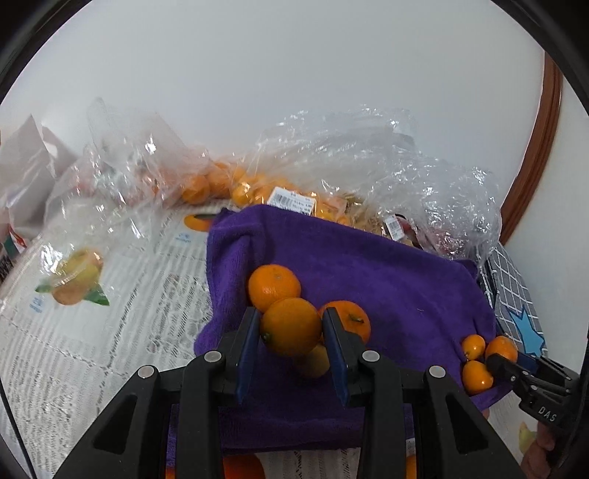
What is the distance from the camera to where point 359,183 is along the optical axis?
324mm

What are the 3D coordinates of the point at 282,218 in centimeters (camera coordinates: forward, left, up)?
(23.4, 0.8, 3.8)

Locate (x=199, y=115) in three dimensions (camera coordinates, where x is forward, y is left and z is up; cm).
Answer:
(28.3, 14.3, 21.8)

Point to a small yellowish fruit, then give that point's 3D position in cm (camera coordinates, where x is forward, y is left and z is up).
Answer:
(313, 363), at (12.8, -1.4, -6.6)

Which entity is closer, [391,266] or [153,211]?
[153,211]

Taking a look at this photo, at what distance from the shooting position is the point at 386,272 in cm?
25.8

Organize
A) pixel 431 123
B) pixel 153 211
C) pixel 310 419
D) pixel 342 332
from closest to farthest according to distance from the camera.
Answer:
pixel 342 332 → pixel 310 419 → pixel 153 211 → pixel 431 123

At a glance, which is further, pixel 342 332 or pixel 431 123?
pixel 431 123

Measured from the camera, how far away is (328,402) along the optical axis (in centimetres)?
12.4

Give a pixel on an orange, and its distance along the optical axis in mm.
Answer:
(291, 326), 107 mm

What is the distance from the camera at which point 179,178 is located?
8.72 inches

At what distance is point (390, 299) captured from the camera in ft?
0.73

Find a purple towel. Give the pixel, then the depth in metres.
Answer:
(386,280), 0.248 metres

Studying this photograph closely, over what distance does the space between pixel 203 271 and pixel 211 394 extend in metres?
0.14

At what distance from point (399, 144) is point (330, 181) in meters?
0.15

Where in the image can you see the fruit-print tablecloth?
(92, 313)

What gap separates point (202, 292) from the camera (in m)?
0.17

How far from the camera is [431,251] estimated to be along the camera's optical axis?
1.002 ft

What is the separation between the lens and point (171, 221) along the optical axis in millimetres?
224

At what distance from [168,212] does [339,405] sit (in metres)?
0.25
